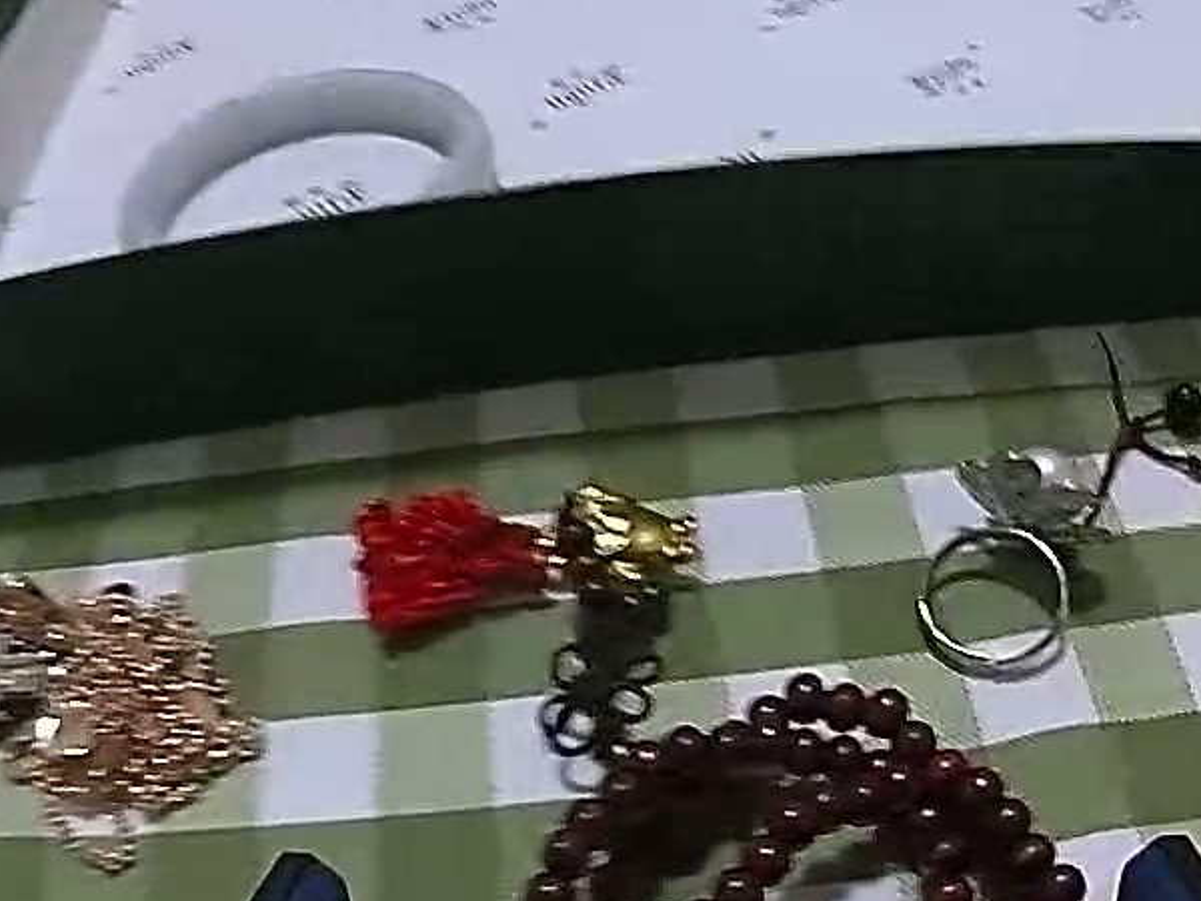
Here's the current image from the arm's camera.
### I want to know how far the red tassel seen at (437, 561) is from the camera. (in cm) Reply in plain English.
Roughly 15.1 centimetres from the viewpoint.

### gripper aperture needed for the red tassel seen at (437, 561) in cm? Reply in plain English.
Approximately 1.6 centimetres.

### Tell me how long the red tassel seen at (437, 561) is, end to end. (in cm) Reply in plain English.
Approximately 2.4 centimetres.

